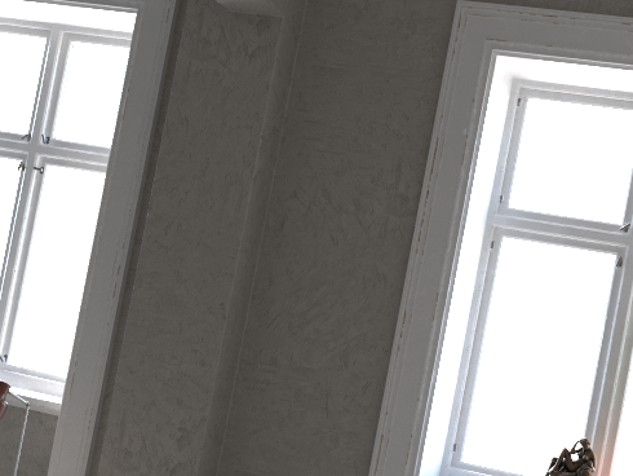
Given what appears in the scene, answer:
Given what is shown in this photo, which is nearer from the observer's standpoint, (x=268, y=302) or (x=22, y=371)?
(x=268, y=302)

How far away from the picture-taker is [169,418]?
16.3 ft

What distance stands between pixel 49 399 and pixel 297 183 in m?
1.66

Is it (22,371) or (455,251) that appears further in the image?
(22,371)

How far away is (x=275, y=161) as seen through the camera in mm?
5170

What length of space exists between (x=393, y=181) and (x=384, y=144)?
172mm

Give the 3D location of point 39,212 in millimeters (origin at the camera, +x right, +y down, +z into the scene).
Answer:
(-1410, -122, 6052)

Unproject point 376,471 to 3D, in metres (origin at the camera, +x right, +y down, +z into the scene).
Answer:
(0.25, 0.99, 4.79)

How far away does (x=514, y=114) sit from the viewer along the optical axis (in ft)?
17.1

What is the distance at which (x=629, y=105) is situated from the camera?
16.5 feet

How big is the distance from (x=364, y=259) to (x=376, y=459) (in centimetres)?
86

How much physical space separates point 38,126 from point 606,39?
2961 mm

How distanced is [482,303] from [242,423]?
121 centimetres

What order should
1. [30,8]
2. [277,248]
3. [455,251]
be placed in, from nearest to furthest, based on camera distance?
[455,251] → [277,248] → [30,8]

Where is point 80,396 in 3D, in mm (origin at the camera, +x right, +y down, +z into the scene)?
(-1073, 728, 5329)

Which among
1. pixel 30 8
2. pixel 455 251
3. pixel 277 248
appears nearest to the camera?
pixel 455 251

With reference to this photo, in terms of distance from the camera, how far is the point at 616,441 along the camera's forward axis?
16.0 feet

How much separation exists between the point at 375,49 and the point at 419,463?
181 centimetres

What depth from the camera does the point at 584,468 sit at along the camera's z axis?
4722 millimetres

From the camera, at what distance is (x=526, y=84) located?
17.0ft

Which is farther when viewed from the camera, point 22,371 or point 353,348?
point 22,371

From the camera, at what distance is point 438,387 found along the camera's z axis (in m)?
4.83

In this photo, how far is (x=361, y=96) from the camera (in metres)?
5.07
